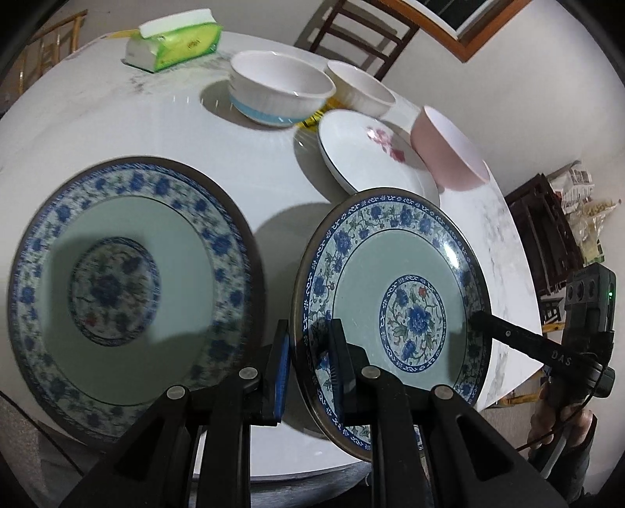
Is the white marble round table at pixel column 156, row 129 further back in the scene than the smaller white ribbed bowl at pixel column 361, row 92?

No.

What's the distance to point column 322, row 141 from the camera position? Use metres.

I'd estimate 0.206 m.

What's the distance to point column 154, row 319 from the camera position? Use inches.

Somewhere near 4.7 in.

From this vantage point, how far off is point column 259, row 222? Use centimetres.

Around 18.3 cm.

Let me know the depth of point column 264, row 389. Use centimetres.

Somewhere near 7.3 cm.

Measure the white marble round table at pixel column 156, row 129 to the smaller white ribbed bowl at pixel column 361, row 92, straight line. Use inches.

9.3 in

